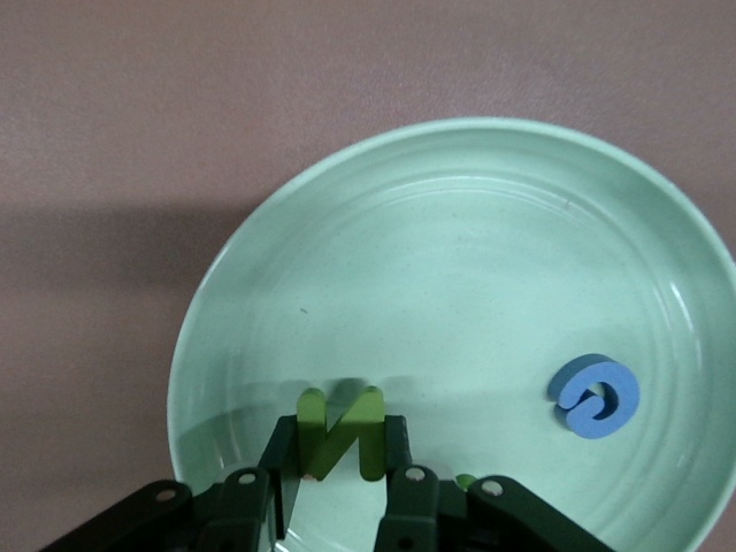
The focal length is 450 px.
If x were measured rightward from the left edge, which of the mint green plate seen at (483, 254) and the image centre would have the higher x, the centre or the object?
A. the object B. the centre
A
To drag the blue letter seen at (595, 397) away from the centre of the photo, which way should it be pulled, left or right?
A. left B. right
B
